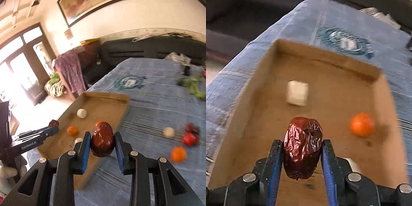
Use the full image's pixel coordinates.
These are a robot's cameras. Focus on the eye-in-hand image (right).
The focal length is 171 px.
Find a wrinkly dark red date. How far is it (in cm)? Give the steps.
Position in the image: (302, 151)
Edge pixels: (283, 145), (321, 152)
Span in pixels = √((321 − 283)² + (152 − 145)²) = 39 px
Actual span ≈ 2.6 cm
Depth = focal length × actual span / span in pixels = 171 × 2.6 / 39 = 11.4 cm
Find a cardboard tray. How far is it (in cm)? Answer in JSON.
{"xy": [248, 125], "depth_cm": 20.3}
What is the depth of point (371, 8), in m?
1.022
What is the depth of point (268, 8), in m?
1.252
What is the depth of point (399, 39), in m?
0.548
